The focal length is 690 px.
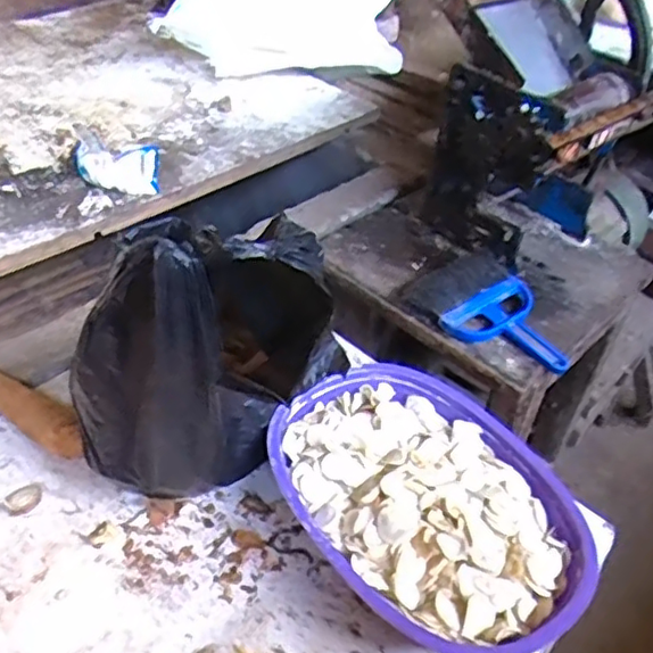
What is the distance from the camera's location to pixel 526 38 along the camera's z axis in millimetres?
902

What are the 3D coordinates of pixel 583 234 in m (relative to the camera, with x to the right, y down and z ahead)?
(0.377, -0.135, 1.012)

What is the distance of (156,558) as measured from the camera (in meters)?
0.615

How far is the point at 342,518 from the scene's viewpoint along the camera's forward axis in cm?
59.1

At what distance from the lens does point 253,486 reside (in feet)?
2.223

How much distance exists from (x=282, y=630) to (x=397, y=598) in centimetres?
10.3

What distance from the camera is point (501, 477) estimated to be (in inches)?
24.59

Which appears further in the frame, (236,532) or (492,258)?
(492,258)

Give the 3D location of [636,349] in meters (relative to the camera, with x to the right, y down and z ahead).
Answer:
(0.595, 0.045, 1.322)

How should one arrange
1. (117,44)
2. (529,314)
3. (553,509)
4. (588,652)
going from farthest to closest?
(117,44)
(588,652)
(529,314)
(553,509)

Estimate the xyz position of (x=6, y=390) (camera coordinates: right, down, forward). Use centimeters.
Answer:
(-33.2, 6.7, 71.4)

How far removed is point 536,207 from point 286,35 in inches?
25.94

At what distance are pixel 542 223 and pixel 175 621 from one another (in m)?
0.756

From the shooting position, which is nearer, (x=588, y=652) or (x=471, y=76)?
(x=471, y=76)

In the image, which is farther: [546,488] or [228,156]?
[228,156]

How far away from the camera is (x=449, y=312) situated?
0.848m

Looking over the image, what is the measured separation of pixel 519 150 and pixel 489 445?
346 mm

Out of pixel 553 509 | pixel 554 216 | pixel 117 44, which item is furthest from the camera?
pixel 117 44

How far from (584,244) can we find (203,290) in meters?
0.728

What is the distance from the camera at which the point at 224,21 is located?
132.8 cm

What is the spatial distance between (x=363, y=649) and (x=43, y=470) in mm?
352

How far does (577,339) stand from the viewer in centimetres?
87.8

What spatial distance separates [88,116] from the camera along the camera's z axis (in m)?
1.197
